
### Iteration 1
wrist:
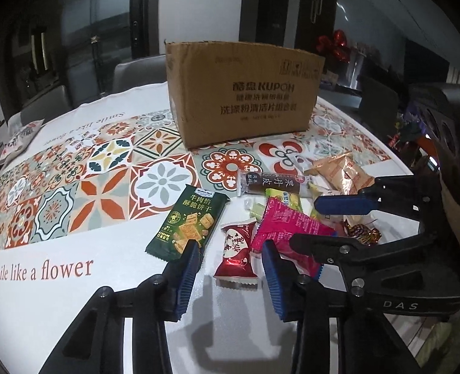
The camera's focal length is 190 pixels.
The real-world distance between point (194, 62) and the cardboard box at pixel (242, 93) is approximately 7.9 cm.
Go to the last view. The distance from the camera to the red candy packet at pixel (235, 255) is 14.2 cm.

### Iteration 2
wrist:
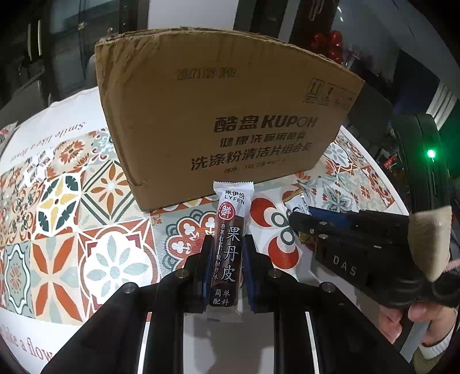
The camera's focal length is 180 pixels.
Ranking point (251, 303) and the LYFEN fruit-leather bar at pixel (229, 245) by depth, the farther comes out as the LYFEN fruit-leather bar at pixel (229, 245).
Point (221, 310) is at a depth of 9.5 cm.
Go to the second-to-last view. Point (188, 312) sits 12.3 cm from the camera.

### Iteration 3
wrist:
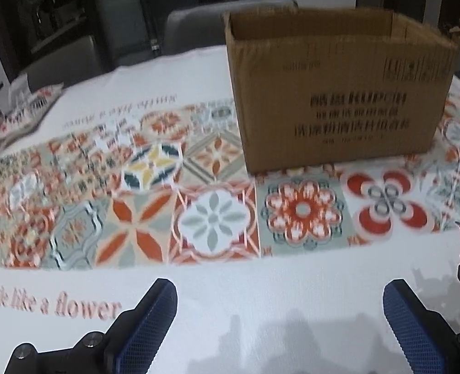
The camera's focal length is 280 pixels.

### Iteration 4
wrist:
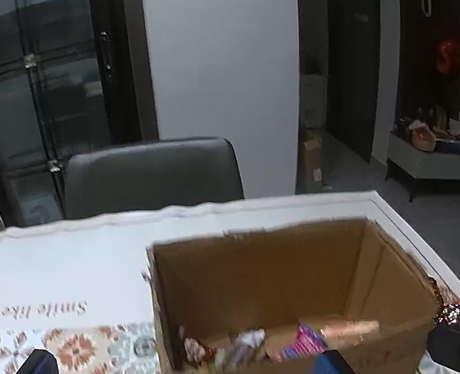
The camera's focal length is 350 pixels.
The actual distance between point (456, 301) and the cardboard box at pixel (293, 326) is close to 27.9 cm.
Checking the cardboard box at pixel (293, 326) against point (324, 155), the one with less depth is the cardboard box at pixel (293, 326).
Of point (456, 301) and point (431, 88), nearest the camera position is point (456, 301).
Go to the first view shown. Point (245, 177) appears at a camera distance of 21.0 cm.
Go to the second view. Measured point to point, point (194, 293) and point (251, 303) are 2.7 cm apart.
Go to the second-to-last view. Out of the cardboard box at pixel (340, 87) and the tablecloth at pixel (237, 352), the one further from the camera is the cardboard box.
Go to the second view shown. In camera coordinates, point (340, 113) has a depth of 14.6 cm.
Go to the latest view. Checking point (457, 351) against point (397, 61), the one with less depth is point (457, 351).
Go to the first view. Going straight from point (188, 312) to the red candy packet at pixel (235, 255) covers 6.3 cm.
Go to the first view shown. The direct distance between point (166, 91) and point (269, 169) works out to 43.8 cm.
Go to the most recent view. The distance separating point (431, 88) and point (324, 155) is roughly 114.1 cm.
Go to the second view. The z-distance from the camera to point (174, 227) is 16.1 cm.
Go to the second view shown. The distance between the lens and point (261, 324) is 12.1 cm.
